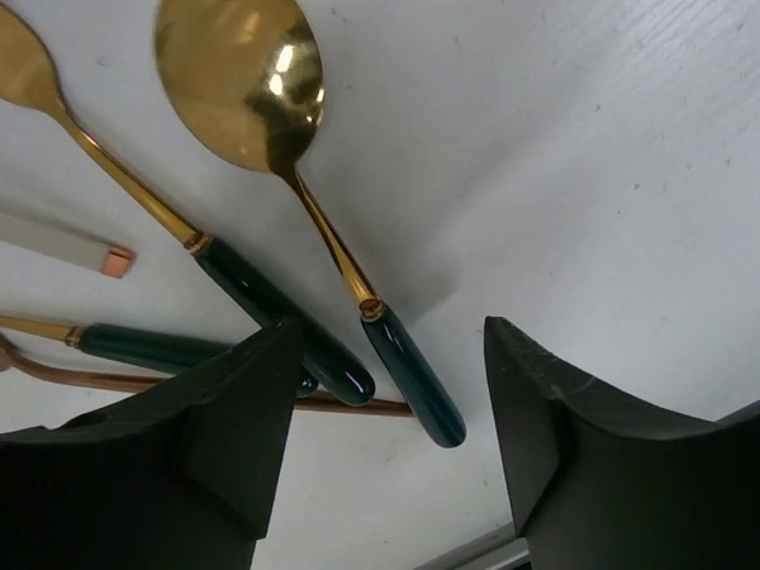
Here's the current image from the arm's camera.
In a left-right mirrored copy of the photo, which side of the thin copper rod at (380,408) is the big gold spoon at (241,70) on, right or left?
right
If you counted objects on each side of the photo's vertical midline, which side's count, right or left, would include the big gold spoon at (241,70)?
left
